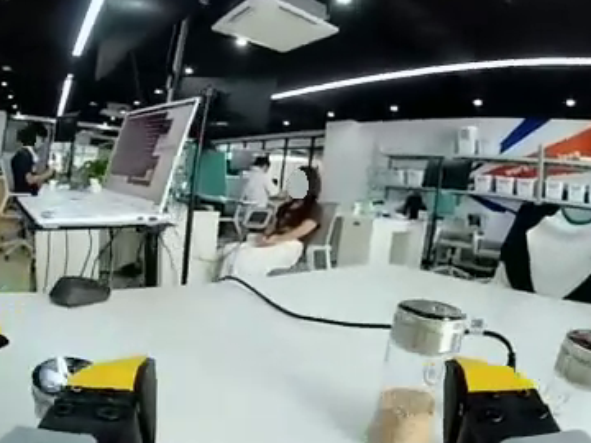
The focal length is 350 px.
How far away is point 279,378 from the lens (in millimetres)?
337

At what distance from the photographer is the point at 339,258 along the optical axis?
11.558 feet

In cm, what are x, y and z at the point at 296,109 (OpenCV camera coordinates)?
(1.0, -188.1, 559.4)

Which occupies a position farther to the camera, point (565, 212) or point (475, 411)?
point (565, 212)

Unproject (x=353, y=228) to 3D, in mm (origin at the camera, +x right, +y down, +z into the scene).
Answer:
(583, 75, 3444)

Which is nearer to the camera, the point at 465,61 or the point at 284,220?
the point at 284,220

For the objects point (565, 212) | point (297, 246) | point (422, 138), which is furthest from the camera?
point (422, 138)

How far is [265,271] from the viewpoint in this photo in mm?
2087

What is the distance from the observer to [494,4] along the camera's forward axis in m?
2.361

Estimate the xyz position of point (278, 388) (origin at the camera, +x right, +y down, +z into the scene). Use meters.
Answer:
(-0.017, 0.166, 0.317)

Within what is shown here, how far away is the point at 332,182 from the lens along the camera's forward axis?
18.400ft

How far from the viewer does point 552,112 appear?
3.805 meters

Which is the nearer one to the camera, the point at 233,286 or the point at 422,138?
the point at 233,286

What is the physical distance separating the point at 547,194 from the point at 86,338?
4935mm

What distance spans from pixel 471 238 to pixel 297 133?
10.892 feet

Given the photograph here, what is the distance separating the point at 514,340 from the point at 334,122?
18.097 ft

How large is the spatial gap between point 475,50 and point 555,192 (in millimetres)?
2131

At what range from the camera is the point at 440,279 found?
0.881m

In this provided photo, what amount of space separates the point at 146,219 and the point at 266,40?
10.524ft

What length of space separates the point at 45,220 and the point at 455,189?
3.659 meters

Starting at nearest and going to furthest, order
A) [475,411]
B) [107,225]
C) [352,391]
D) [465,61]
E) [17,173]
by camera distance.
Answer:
[475,411] < [352,391] < [107,225] < [17,173] < [465,61]

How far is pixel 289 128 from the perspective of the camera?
5.842 m

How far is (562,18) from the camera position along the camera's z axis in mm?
2144
